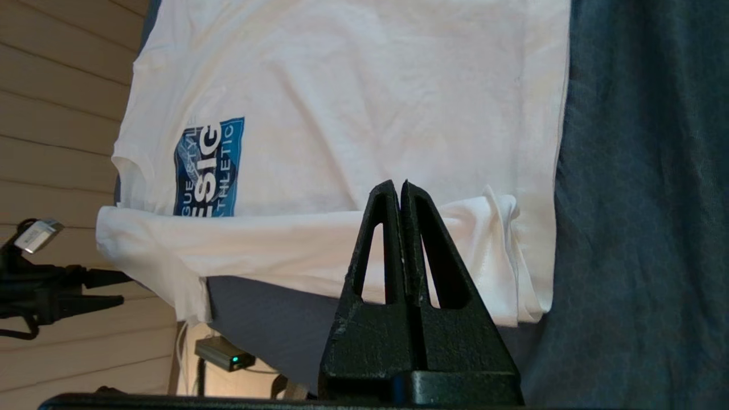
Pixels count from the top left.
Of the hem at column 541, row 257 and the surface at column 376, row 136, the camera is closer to the hem at column 541, row 257.
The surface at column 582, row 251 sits 8.3 inches from the camera.
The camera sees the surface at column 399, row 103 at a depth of 12.4 inches.
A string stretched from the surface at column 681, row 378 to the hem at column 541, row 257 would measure 3.5 inches.
